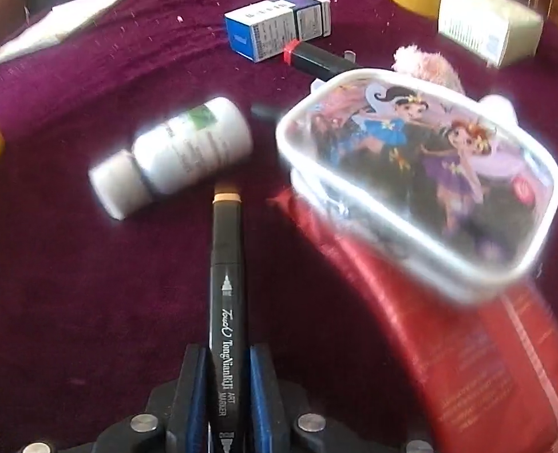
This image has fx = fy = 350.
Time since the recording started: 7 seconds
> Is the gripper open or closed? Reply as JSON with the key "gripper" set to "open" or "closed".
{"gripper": "closed"}
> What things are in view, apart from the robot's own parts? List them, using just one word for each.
Markers, bottle, box, container, packet, cloth
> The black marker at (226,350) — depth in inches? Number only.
4.2
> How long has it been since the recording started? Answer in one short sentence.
It has been 7 seconds since the recording started.
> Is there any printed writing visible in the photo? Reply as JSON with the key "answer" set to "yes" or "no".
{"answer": "yes"}
